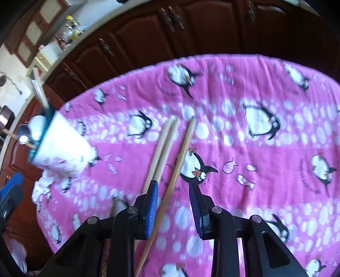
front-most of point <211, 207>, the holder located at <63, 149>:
point <211, 207>
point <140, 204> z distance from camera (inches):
3.2
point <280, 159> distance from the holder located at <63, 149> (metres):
0.325
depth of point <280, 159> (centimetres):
11.8
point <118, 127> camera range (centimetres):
24.1
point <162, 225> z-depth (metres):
0.129
